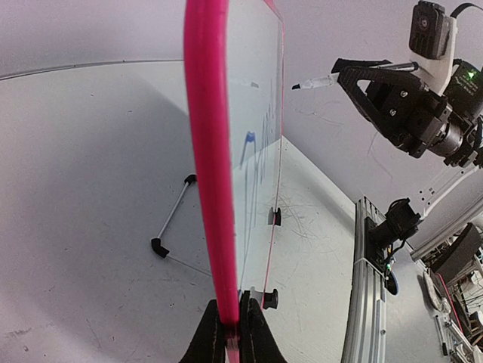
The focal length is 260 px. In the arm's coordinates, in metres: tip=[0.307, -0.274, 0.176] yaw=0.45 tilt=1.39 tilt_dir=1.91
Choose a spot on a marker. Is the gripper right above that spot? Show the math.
Marker: at (315, 81)
Where the gripper would land: (135, 362)
Gap right in the image ≈ 0.037 m
Gap up in the image ≈ 0.166 m
Image right, in the arm's axes = (cos(yaw), sin(yaw)) = (cos(0.45), sin(0.45)) = (0.900, 0.435)
Image up, in the arm's axes = (-sin(yaw), cos(yaw)) = (-0.435, 0.900)
Move = gap right * image right + gap up * image up = 0.037 * (0.900, 0.435) + 0.166 * (-0.435, 0.900) = (-0.039, 0.165) m
Target = tip + move = (0.307, -0.274) + (-0.039, 0.165) = (0.268, -0.109) m
Distance to move = sqrt((-0.039)^2 + 0.165^2) = 0.170 m
Lined up (within 0.02 m)? 0.170 >= 0.02, so no
